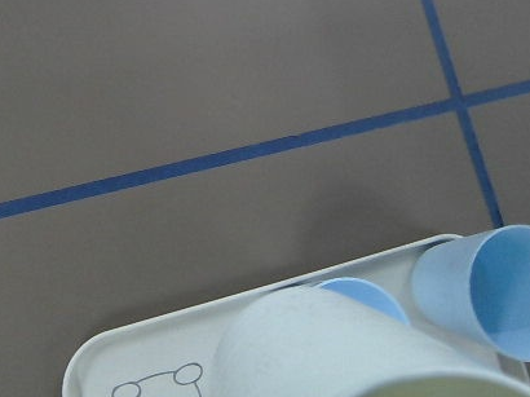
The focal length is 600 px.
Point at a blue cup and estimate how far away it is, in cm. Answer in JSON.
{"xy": [503, 286], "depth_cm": 40.1}
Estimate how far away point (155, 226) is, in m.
0.409
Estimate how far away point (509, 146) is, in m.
0.459
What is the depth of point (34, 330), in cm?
38.4
